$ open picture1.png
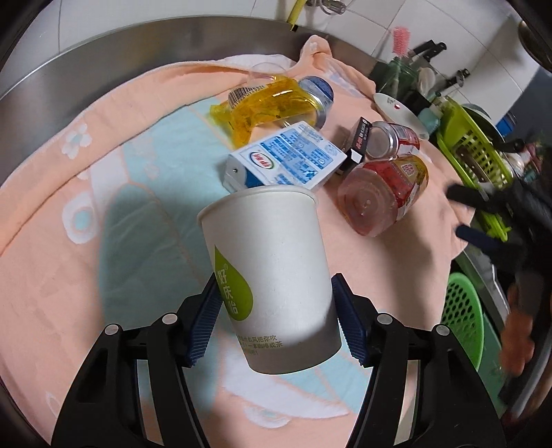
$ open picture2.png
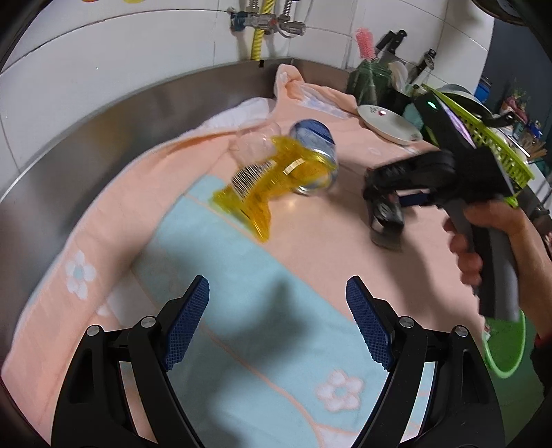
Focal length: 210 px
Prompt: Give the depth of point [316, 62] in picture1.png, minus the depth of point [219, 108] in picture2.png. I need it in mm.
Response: 131 millimetres

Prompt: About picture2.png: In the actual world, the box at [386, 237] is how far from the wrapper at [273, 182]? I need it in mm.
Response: Roughly 147 millimetres

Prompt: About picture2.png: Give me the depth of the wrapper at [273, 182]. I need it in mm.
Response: Roughly 181 millimetres

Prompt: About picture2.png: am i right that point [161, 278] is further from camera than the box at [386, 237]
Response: Nope

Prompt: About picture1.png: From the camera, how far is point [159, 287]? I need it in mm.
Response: Roughly 130 millimetres

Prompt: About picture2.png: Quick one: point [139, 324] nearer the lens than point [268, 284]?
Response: Yep

